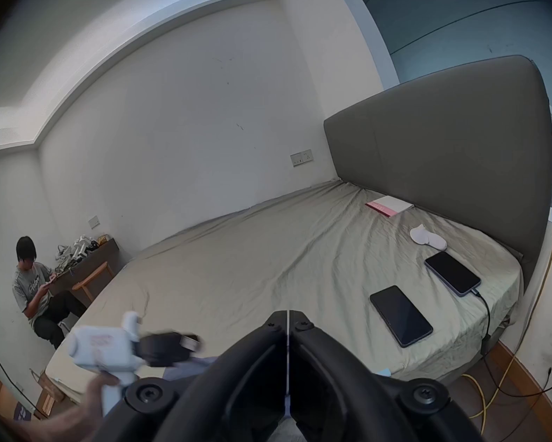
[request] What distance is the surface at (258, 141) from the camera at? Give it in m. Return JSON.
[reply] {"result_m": 1.496}
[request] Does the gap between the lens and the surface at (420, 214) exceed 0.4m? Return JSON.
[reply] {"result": true}
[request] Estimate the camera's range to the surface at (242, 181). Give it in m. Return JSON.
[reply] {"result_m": 1.585}
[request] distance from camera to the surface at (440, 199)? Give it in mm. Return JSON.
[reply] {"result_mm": 545}
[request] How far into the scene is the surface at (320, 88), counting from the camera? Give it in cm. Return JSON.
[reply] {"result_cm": 130.8}
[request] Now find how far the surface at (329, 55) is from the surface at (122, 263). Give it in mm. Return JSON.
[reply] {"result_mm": 2608}
